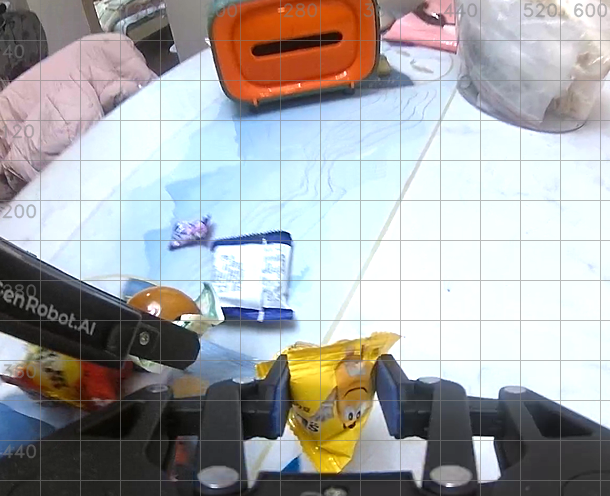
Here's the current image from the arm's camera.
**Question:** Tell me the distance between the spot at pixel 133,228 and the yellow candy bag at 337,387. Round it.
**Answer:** 30 cm

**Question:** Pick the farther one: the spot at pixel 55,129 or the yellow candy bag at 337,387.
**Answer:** The spot at pixel 55,129

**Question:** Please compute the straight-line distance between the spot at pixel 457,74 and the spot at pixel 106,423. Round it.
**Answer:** 57 cm

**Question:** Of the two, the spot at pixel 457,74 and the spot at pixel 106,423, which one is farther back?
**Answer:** The spot at pixel 457,74

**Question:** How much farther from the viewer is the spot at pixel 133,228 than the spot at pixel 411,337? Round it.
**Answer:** 11 cm

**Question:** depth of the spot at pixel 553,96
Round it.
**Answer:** 35 cm

